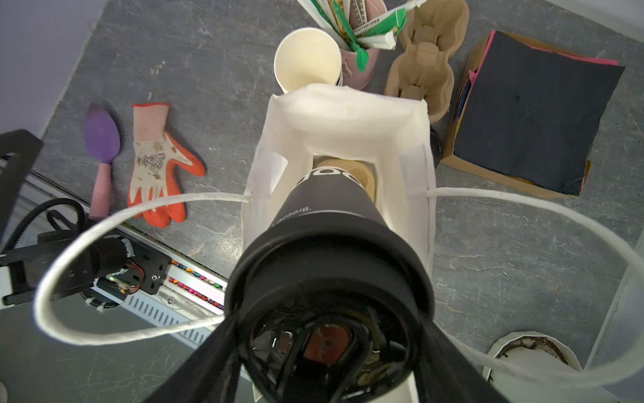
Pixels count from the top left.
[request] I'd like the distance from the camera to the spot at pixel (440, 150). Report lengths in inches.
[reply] 15.6 inches
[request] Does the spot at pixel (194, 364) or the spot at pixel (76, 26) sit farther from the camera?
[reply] the spot at pixel (76, 26)
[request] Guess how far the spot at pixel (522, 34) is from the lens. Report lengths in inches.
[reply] 16.9 inches
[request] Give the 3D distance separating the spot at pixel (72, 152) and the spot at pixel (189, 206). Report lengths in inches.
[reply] 10.5 inches
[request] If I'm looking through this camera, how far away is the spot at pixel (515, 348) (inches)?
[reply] 15.7 inches
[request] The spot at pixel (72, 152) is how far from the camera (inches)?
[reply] 17.9 inches
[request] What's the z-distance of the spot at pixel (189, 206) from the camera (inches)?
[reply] 17.3 inches
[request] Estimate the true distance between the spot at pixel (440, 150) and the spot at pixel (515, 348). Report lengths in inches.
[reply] 13.9 inches
